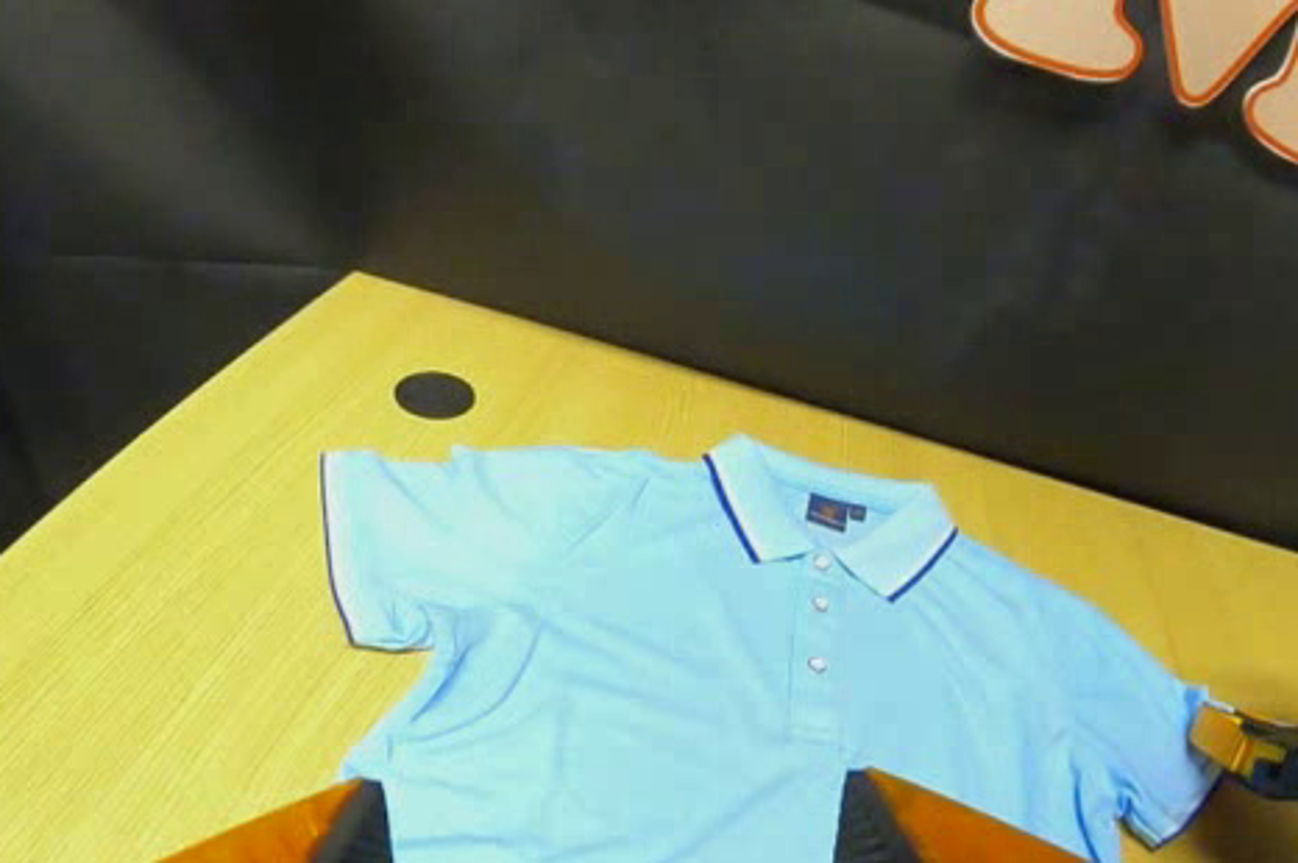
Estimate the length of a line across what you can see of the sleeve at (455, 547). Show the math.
True size ≈ 12.7 cm
Opposite edges: (327, 550), (569, 545)
Size in pixels = √((569 − 327)² + (550 − 545)²) = 242 px
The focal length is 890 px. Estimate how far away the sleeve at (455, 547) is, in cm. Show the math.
Distance = focal length × true size / size in pixels = 890 × 12.7 / 242 = 46.7 cm
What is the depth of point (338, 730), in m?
0.341
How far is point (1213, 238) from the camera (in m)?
0.493
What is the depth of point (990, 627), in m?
0.468
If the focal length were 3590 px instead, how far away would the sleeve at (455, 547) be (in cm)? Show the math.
Distance = focal length × true size / size in pixels = 3590 × 12.7 / 242 = 188.4 cm
